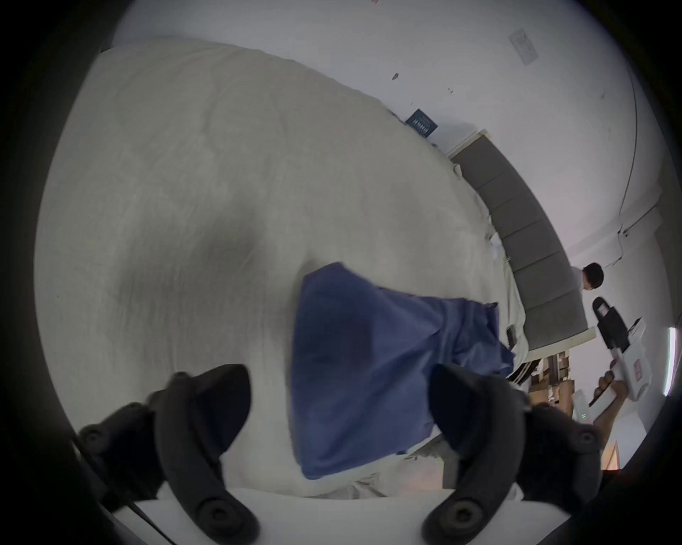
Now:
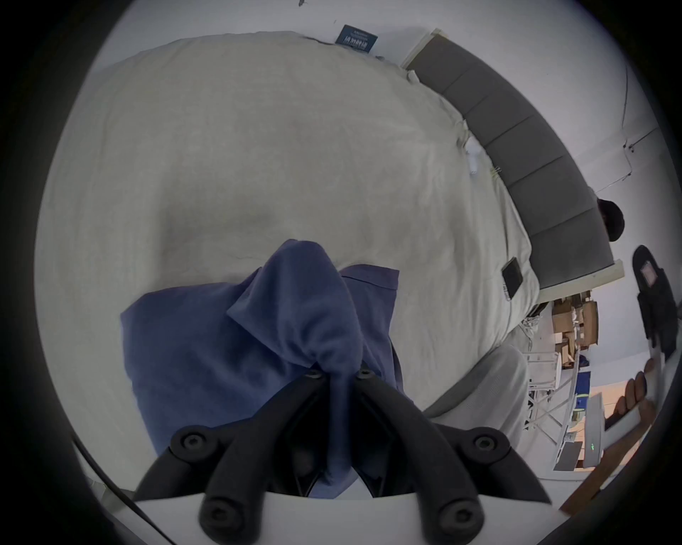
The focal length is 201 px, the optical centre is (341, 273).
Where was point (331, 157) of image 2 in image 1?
[437, 236]
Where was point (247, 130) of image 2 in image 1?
[399, 197]
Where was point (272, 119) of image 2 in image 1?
[408, 195]
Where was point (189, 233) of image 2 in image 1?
[386, 255]
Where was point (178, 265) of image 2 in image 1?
[383, 273]
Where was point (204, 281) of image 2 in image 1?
[398, 290]
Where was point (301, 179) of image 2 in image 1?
[428, 246]
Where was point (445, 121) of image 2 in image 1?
[478, 215]
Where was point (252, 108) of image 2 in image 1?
[395, 179]
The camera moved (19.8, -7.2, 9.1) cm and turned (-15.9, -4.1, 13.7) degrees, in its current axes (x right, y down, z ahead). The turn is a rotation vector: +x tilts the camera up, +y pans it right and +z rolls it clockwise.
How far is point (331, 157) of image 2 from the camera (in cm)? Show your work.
Match in image 1: (437, 236)
Lens distortion: too large to triangulate
Estimated depth ≈ 23.1 cm
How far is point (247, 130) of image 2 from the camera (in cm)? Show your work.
Match in image 1: (399, 197)
Lens distortion: too large to triangulate
Estimated depth ≈ 19.1 cm
